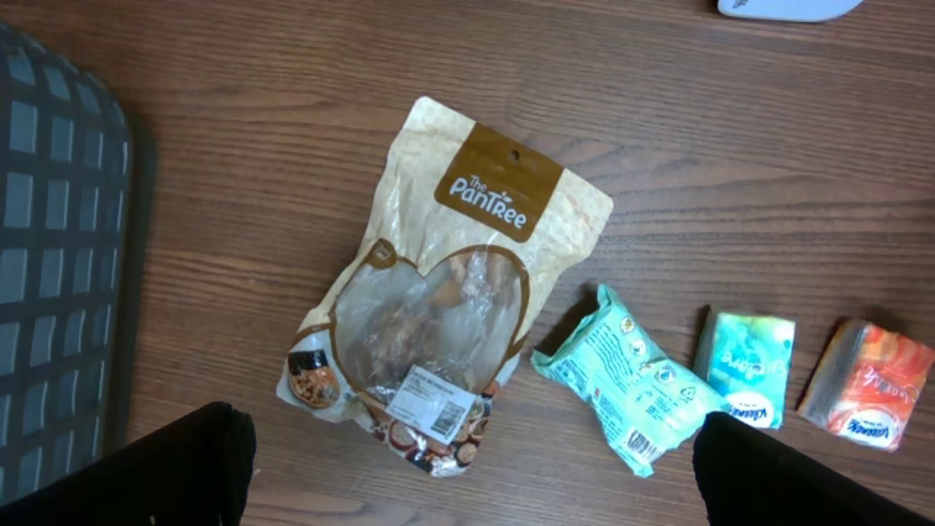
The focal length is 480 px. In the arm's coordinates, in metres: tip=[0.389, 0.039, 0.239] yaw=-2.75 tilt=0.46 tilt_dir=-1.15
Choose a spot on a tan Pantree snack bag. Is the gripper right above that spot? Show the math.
Tan Pantree snack bag: pixel (488, 218)
Where the gripper would land: (472, 316)
Gap right in the image ≈ 0.010 m
Gap up in the image ≈ 0.064 m
Image right, in the arm's axes = (cos(yaw), sin(yaw)) = (cos(-2.75), sin(-2.75)) = (-0.924, -0.382)
Image up, in the arm's axes = (-sin(yaw), cos(yaw)) = (0.382, -0.924)
Move = gap right × image right + gap up × image up = 0.010 × (-0.924, -0.382) + 0.064 × (0.382, -0.924) = (0.015, -0.063) m
Target = tip + move = (0.389, 0.039) + (0.015, -0.063) = (0.404, -0.024) m
Distance to move = √(0.015² + (-0.063)²) = 0.065 m
Lined up (within 0.02 m)? 0.065 ≥ 0.02, so no
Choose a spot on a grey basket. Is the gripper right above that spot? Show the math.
Grey basket: pixel (66, 145)
Where the gripper would land: (472, 316)
Gap right in the image ≈ -0.216 m
Gap up in the image ≈ 0.095 m
Image right, in the arm's axes = (cos(yaw), sin(yaw)) = (cos(-2.75), sin(-2.75)) = (-0.924, -0.382)
Image up, in the arm's axes = (-sin(yaw), cos(yaw)) = (0.382, -0.924)
Move = gap right × image right + gap up × image up = -0.216 × (-0.924, -0.382) + 0.095 × (0.382, -0.924) = (0.236, -0.005) m
Target = tip + move = (0.389, 0.039) + (0.236, -0.005) = (0.625, 0.034) m
Distance to move = √(0.236² + (-0.005)²) = 0.236 m
Lined up (within 0.02 m)? 0.236 ≥ 0.02, so no
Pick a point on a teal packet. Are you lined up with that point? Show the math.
Teal packet: pixel (650, 401)
Where the gripper would land: (472, 316)
Gap right in the image ≈ 0.118 m
Gap up in the image ≈ -0.054 m
Image right, in the arm's axes = (cos(yaw), sin(yaw)) = (cos(-2.75), sin(-2.75)) = (-0.924, -0.382)
Image up, in the arm's axes = (-sin(yaw), cos(yaw)) = (0.382, -0.924)
Move = gap right × image right + gap up × image up = 0.118 × (-0.924, -0.382) + (-0.054) × (0.382, -0.924) = (-0.130, 0.005) m
Target = tip + move = (0.389, 0.039) + (-0.130, 0.005) = (0.259, 0.044) m
Distance to move = √((-0.130)² + 0.005²) = 0.130 m
Lined up (within 0.02 m)? 0.130 ≥ 0.02, so no
